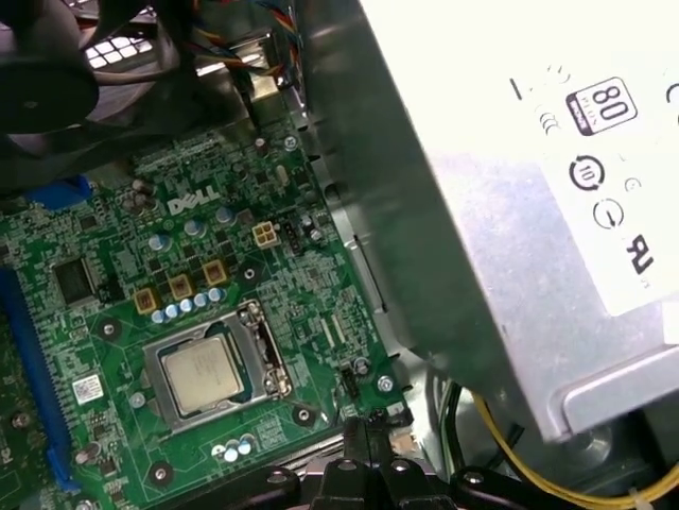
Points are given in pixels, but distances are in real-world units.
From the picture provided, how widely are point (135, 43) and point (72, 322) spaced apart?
0.136 metres

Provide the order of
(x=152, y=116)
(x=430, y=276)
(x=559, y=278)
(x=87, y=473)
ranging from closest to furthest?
(x=559, y=278) → (x=430, y=276) → (x=152, y=116) → (x=87, y=473)

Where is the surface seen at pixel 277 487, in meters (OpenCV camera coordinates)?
(-0.013, 0.050, 0.091)

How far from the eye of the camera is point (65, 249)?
0.694 feet

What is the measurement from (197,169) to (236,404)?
12.0cm

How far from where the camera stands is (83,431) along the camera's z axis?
204 millimetres

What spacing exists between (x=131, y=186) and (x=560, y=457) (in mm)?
265

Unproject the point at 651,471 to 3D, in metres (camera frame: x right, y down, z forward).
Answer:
(0.161, 0.108, 0.213)

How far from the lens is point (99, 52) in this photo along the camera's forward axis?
159 millimetres

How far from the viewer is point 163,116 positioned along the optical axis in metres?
0.158

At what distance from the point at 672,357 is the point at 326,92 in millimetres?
124

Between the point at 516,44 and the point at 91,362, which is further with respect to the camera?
the point at 91,362

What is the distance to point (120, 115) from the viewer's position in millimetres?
157

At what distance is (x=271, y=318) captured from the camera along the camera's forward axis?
8.34 inches

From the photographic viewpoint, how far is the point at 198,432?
0.673ft

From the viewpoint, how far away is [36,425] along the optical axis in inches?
7.42

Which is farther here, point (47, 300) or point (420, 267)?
point (47, 300)
